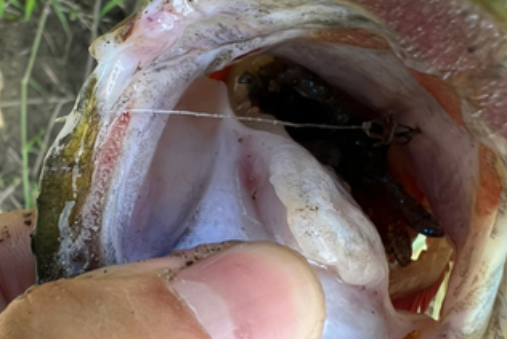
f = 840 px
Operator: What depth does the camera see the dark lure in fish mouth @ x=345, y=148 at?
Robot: 116 mm.
